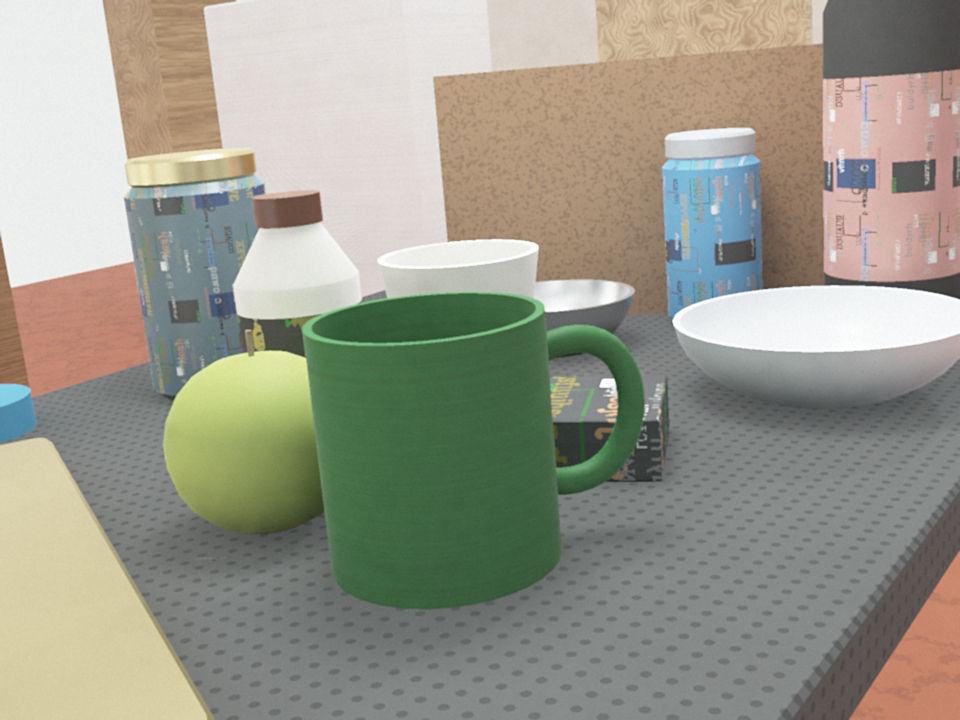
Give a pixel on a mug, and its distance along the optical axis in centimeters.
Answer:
(450,443), 35.4 centimeters

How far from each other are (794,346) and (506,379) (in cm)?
30.3

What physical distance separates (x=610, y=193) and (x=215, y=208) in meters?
0.273

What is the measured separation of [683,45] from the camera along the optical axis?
2261mm

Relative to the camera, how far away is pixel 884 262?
61.6cm

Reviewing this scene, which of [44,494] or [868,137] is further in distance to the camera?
[868,137]

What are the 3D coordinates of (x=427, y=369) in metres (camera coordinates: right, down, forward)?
(-0.016, 0.003, 0.347)

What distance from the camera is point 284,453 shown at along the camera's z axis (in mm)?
409

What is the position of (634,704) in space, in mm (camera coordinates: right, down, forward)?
(42, 93, 303)

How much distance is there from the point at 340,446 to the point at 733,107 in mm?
466

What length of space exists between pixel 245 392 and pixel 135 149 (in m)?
3.755

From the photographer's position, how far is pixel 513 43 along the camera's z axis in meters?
5.665

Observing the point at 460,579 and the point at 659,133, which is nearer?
the point at 460,579

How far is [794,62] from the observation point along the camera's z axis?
0.723 m

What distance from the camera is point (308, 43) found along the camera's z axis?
216.3 centimetres

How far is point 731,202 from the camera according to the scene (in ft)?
2.255

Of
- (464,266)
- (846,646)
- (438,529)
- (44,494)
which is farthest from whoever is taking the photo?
(464,266)

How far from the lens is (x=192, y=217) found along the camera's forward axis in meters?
0.609
